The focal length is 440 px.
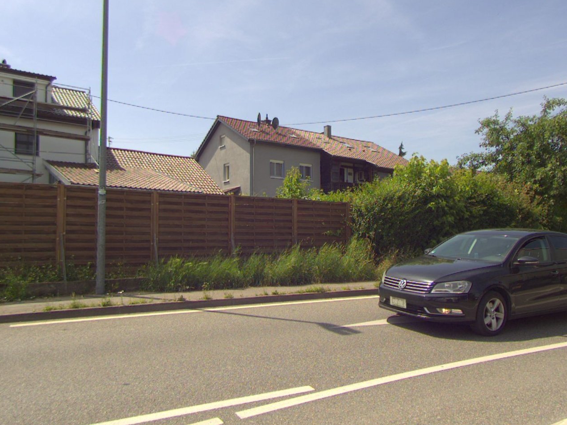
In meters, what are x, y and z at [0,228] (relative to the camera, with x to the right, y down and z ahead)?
(-5.22, 0.28, 7.88)

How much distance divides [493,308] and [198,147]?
1336 inches

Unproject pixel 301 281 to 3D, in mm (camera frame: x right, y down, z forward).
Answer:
(400, 1531, 10054)

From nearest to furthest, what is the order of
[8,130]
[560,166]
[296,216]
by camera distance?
[296,216] → [560,166] → [8,130]

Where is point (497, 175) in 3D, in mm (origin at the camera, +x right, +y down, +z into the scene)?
(8216, -1348, 17355)

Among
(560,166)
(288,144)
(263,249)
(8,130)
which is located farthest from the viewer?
(288,144)

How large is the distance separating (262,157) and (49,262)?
986 inches

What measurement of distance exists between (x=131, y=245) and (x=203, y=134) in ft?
94.3

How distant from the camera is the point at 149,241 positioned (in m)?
9.43

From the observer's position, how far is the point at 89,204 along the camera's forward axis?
28.9ft

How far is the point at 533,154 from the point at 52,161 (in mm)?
21572

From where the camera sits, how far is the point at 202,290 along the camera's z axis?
791 cm

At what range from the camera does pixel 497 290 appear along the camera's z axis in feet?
21.3

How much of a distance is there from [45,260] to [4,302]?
130 cm

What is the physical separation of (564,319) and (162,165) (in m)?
23.4

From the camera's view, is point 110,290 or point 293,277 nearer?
point 110,290

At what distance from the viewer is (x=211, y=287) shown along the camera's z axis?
8944 mm

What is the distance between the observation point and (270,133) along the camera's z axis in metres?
34.2

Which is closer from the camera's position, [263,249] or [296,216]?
[263,249]

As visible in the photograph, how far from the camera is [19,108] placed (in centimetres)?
2160

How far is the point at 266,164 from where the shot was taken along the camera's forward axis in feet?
108

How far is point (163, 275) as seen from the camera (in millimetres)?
8969

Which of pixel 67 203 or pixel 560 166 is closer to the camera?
pixel 67 203
